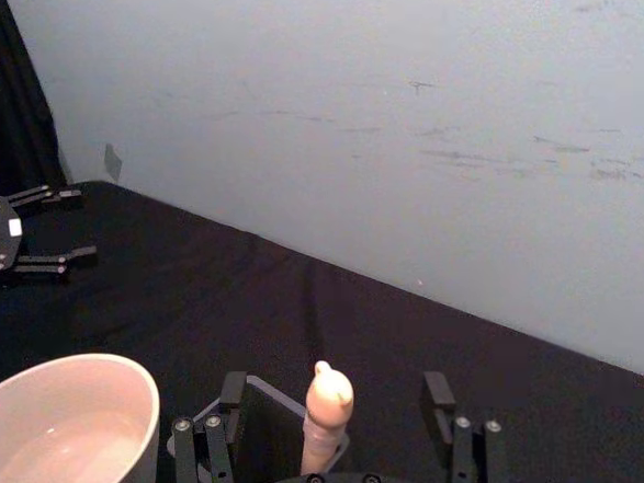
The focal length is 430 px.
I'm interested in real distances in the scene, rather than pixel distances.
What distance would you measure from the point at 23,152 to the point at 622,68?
3.210ft

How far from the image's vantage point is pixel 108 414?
310 mm

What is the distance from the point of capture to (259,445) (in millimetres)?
220

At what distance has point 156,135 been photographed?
0.667 meters

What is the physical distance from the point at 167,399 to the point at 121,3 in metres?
0.536

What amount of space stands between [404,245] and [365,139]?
0.393 ft

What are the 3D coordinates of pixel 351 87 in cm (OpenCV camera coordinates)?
(2.9, -15.3, 42.9)

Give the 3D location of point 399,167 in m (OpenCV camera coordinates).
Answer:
(0.077, -0.074, 0.432)

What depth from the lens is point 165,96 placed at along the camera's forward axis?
0.615 metres

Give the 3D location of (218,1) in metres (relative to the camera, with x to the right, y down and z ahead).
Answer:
(-0.116, -0.271, 0.486)

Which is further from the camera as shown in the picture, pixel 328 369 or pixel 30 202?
pixel 30 202

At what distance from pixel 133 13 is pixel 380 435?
60.6 cm

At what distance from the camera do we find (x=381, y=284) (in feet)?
1.604

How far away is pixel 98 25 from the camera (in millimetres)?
643

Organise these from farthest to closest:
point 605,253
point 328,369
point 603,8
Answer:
point 605,253 > point 603,8 > point 328,369

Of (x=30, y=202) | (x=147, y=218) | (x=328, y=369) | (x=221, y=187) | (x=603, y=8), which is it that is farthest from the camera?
(x=147, y=218)

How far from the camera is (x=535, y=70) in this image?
0.328 m

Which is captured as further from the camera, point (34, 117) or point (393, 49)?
point (34, 117)

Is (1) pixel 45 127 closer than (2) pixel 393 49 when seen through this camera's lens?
No

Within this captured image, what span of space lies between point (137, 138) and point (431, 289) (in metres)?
0.531

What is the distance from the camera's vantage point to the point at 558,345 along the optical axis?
405 millimetres

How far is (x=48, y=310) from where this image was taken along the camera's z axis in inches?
18.41

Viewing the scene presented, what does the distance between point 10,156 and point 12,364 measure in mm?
636
